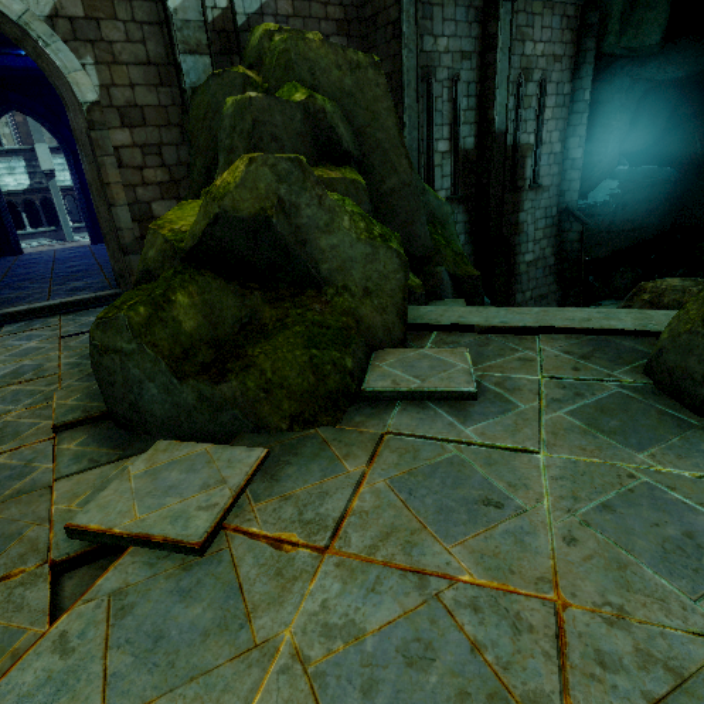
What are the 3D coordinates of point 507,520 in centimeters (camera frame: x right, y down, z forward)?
(95, 104, 275)

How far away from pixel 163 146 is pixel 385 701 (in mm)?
9826

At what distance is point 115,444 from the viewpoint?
4.07m

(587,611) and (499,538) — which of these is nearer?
(587,611)

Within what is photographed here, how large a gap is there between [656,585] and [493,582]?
0.80 m

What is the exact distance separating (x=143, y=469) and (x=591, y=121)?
18.0m

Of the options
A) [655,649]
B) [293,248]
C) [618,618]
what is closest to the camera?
[655,649]

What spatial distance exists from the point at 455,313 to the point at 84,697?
5426 millimetres

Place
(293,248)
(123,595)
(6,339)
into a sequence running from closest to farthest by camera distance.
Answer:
1. (123,595)
2. (293,248)
3. (6,339)

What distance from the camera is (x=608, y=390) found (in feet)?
13.7

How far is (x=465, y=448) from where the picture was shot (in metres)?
3.50

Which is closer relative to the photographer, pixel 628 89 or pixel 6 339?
pixel 6 339

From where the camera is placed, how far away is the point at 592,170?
16616mm

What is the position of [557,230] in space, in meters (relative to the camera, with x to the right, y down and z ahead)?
(7.19, -4.23, 16.32)

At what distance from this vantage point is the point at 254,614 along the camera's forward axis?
2.25 meters

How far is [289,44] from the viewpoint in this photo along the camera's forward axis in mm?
7671

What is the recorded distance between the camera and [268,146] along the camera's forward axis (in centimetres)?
651

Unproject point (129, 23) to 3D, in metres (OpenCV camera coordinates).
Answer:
(-3.97, -5.83, 8.22)

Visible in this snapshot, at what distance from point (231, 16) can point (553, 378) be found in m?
9.94

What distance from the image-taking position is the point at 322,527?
275 centimetres

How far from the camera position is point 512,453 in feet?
11.2

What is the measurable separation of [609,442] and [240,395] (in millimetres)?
2964

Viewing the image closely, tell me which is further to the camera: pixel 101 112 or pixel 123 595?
pixel 101 112
